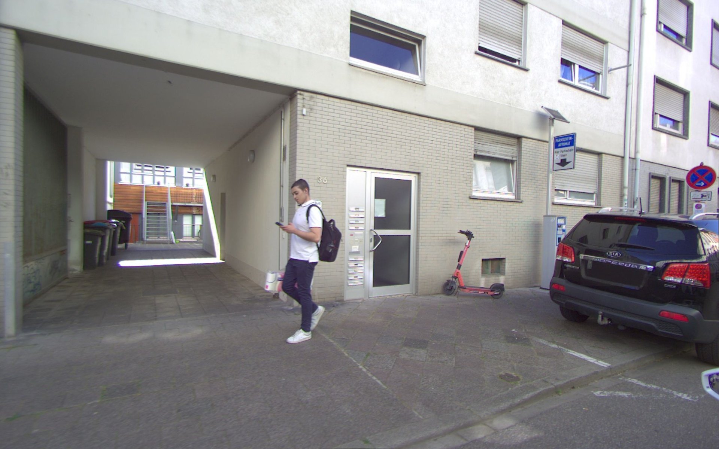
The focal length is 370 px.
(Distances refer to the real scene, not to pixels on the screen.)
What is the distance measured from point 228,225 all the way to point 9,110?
234 inches

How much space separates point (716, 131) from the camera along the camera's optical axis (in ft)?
45.9

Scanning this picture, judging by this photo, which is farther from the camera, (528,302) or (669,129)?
(669,129)

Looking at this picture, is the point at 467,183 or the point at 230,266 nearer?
the point at 467,183

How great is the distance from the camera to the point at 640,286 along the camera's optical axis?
420 cm

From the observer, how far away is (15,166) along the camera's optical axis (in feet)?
14.1

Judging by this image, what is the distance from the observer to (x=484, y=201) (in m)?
7.70

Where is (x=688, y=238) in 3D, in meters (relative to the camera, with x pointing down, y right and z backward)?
(0.12, 3.58, -4.04)

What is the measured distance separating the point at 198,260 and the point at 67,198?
3298 millimetres

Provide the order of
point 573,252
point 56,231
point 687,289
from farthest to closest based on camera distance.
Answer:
point 56,231 → point 573,252 → point 687,289

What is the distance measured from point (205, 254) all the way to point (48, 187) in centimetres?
574

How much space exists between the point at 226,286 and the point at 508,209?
238 inches

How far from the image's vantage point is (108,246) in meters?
11.7

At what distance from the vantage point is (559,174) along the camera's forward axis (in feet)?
29.7

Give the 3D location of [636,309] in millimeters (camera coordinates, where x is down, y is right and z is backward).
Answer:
(902, 3128, -4202)

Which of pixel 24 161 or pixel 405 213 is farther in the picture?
pixel 405 213

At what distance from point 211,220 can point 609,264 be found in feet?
37.5

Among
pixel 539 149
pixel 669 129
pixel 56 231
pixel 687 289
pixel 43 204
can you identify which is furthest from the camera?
pixel 669 129

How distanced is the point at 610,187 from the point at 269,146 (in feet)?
30.6

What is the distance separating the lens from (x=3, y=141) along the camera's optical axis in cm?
392

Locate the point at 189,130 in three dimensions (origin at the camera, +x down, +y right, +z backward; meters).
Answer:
(-2.13, -3.94, -8.42)

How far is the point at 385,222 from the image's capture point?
7.86 meters

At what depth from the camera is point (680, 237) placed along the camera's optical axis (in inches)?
163
